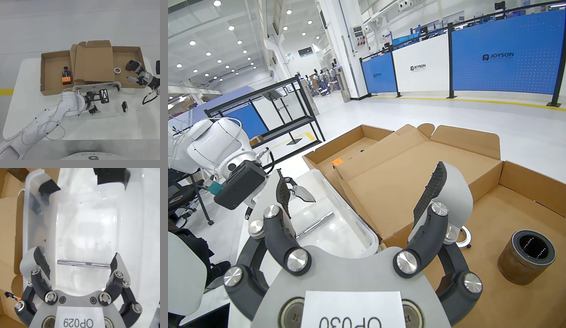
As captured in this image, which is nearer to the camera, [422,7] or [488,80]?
[488,80]

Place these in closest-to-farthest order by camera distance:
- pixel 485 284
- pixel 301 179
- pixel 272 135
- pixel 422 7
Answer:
pixel 485 284 < pixel 301 179 < pixel 272 135 < pixel 422 7

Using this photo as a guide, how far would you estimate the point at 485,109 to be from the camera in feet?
6.349

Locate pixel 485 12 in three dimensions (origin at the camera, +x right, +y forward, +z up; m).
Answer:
(2.478, 2.481, 2.930)

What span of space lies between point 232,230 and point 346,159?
5.618ft

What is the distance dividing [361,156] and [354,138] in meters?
0.261

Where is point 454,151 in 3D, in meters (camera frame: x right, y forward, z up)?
(0.249, 0.385, 0.029)

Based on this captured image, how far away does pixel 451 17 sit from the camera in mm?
2953

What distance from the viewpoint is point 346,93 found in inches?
180.58

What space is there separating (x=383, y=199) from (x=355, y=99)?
4.680m

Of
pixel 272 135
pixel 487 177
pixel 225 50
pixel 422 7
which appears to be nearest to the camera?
pixel 487 177

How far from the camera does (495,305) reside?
18.3 cm

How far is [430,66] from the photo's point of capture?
268.8cm

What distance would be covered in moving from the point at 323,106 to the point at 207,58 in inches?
159.44

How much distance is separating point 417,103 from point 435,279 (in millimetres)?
3072

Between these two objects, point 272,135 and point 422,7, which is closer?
point 272,135

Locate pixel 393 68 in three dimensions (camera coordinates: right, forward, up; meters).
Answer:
(0.752, 3.294, 2.110)

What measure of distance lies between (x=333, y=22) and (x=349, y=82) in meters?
1.484

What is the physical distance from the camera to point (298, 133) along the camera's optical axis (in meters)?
3.135

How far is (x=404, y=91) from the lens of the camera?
340.9cm

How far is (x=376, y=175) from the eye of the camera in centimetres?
40.2

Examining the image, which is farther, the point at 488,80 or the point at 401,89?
the point at 401,89

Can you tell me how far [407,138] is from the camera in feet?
1.614
